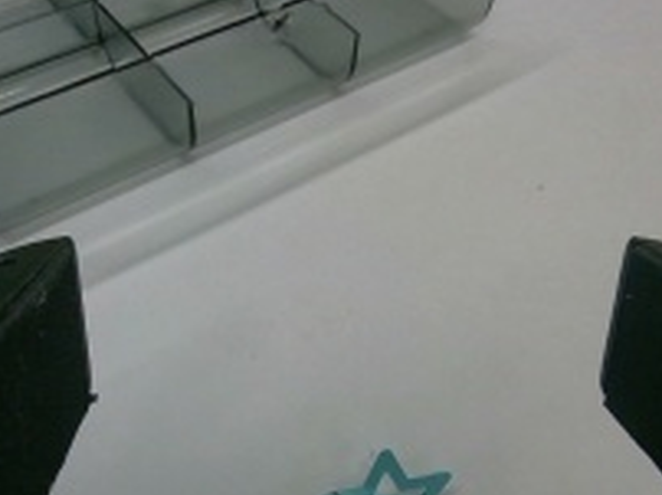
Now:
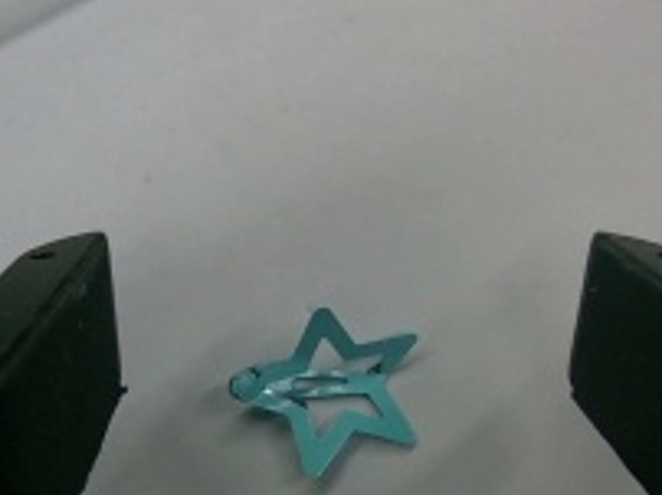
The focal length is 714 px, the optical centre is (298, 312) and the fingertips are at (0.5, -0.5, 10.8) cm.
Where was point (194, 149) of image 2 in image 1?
[285, 336]
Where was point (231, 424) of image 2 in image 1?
out of view
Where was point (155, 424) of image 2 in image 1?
out of view
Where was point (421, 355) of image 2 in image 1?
[454, 489]
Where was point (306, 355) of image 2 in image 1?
[373, 485]
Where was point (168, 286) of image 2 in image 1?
[267, 433]
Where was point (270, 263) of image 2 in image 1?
[344, 419]
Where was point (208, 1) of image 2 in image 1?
[294, 234]
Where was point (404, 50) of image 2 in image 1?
[437, 271]
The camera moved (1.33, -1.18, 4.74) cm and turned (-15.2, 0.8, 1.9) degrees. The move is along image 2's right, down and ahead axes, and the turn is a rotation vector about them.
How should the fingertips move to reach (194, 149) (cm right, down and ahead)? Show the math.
In image 1: (285, 336)
Lens distortion: small
Corrected for the turn = (285, 336) rotated by (15.2, -0.8, -1.9) degrees = (272, 144)
Parallax in x = 272 - 194 = 78 px
Pixels from centre = 272 - 298 = -26 px
Depth = (focal length * move right - pixels from centre * move ahead) / parallax = (714 * 1.33 - (-26) * 4.74) / 78 = (949.62 - (-123.24)) / 78 = 1072.86 / 78 = 13.8 cm
Right of the camera = (x - centre x) * depth / focal length = (194 - 298) * 13.8 / 714 = -2.0 cm
Down from the camera = (y - centre y) * depth / focal length = (149 - 312) * 13.8 / 714 = -3.2 cm
Offset = (right, down, depth) - fingertips = (-2.0, -3.2, 13.8) - (0.5, -0.5, 10.8) = (-2.5, -2.7, 3.0) cm
Is that point where the fingertips would close? no
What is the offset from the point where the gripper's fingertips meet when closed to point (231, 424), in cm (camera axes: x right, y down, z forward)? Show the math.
In image 1: out of view, so can't triangulate
Depth by eye ≈ 11.6 cm
Right of the camera = (x - centre x) * depth / focal length = (231 - 298) * 11.6 / 714 = -1.1 cm
Down from the camera = (y - centre y) * depth / focal length = (424 - 312) * 11.6 / 714 = 1.8 cm
Offset = (right, down, depth) - fingertips = (-1.1, 1.8, 11.6) - (0.5, -0.5, 10.8) = (-1.6, 2.3, 0.8) cm
Is that point where the fingertips would close? no
